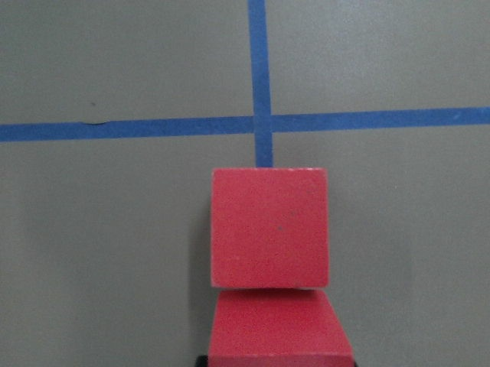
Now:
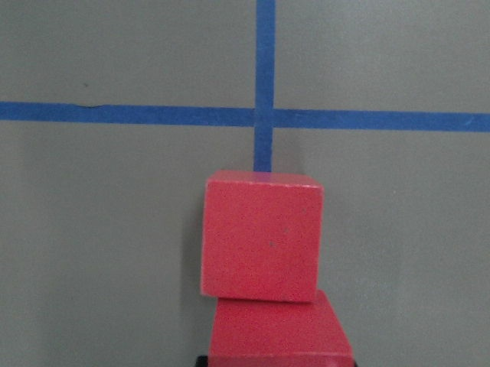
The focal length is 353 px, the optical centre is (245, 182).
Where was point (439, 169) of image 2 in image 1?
[435, 162]
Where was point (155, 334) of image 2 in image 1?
[164, 353]
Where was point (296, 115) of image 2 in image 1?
[293, 120]
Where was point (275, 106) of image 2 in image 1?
[272, 113]
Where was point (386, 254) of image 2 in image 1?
[394, 250]
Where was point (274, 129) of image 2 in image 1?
[273, 134]
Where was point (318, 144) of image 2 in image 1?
[316, 146]
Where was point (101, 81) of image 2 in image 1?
[108, 100]
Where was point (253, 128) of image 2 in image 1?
[253, 134]
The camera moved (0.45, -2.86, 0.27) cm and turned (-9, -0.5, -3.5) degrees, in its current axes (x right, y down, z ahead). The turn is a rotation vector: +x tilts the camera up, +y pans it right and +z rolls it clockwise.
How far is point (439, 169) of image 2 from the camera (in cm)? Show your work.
In image 1: (435, 162)
Lens distortion: small
Without the rotation = (435, 162) rotated by (9, 0.5, 3.5) degrees = (445, 117)
Parallax in y = 117 - 169 = -52 px
Pixels from centre = 117 - 182 = -65 px
Depth = (focal length * move down - pixels from centre * move ahead) / parallax = (353 * (-2.86) - (-65) * 0.27) / (-52) = (-1009.58 - (-17.55)) / (-52) = -992.03 / (-52) = 19.1 cm
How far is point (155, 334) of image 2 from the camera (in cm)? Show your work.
In image 1: (164, 353)
Lens distortion: small
Without the rotation = (164, 353) rotated by (9, 0.5, 3.5) degrees = (164, 284)
Parallax in y = 284 - 334 = -50 px
Pixels from centre = 284 - 182 = 102 px
Depth = (focal length * move down - pixels from centre * move ahead) / parallax = (353 * (-2.86) - 102 * 0.27) / (-50) = (-1009.58 - 27.54) / (-50) = -1037.12 / (-50) = 20.7 cm
